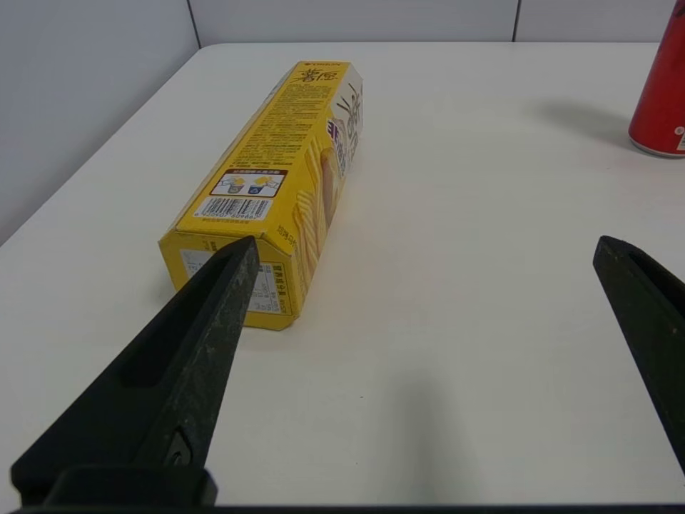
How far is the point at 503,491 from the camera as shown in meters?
0.168

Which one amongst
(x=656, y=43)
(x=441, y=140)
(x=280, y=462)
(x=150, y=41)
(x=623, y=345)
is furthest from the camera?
(x=656, y=43)

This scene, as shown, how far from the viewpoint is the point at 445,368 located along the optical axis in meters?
0.211

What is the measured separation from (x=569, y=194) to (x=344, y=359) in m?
0.201

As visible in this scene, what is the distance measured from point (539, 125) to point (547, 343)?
24.2 cm

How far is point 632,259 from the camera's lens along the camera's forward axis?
0.343 feet

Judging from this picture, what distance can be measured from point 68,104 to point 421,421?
369 millimetres

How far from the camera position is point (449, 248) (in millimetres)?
273

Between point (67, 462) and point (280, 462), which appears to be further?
point (280, 462)

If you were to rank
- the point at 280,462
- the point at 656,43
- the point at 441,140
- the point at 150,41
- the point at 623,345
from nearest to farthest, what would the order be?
the point at 280,462
the point at 623,345
the point at 441,140
the point at 150,41
the point at 656,43

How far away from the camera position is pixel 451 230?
287 mm

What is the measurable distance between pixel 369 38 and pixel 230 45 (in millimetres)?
181

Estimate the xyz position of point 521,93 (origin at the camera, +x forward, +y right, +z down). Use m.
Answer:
(0.441, 0.179, -0.163)

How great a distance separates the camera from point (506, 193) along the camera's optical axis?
312mm

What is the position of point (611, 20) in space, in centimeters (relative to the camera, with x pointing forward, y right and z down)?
(54.1, 33.5, -29.6)

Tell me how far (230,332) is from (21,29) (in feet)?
1.146

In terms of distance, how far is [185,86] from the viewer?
0.507 m

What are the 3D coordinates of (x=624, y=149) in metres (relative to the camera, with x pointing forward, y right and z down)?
(0.348, 0.227, -0.086)

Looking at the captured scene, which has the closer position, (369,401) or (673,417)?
(673,417)

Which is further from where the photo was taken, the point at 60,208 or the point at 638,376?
the point at 60,208

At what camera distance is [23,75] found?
0.340 metres

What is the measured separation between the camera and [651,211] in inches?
11.26

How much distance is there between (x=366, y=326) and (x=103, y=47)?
36.9cm
